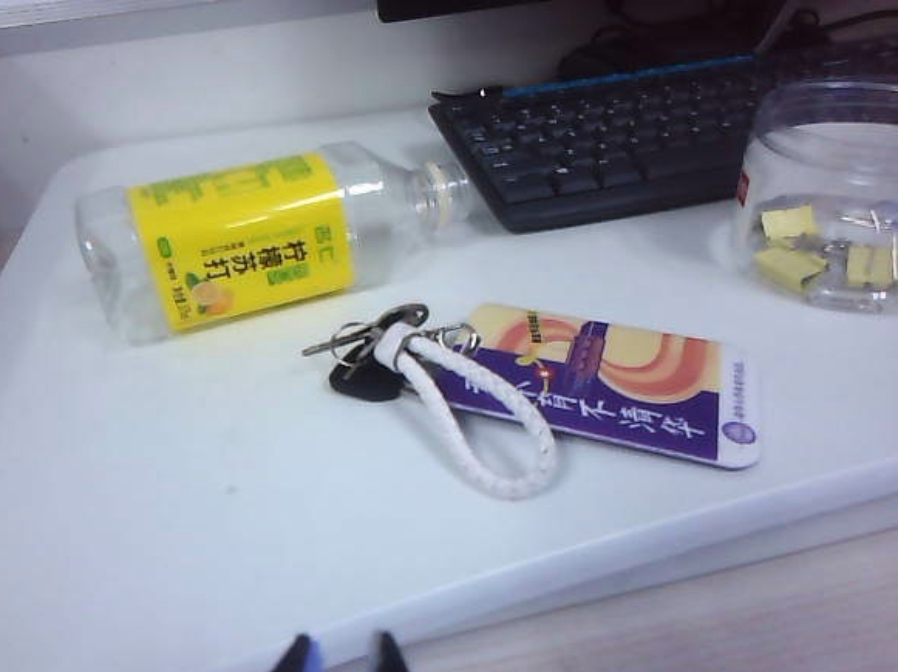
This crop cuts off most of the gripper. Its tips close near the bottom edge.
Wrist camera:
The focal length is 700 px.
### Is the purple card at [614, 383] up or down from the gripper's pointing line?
Move down.

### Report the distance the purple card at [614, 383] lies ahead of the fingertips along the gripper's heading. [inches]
Something like 6.2 inches.

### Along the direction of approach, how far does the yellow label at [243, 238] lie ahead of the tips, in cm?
21.7 centimetres along the approach axis.

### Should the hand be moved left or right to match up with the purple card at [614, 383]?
Pretty sure it's right.

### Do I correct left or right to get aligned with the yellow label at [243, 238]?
My answer: left.

